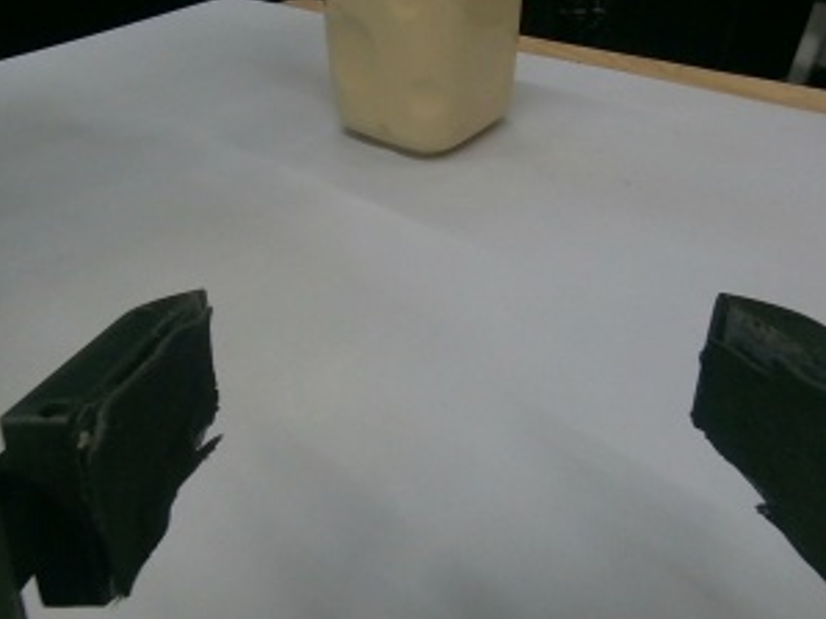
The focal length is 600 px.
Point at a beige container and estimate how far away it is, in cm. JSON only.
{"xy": [421, 15], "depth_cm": 26.9}
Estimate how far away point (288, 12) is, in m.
0.572
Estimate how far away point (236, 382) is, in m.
0.203
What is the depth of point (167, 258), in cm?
26.3
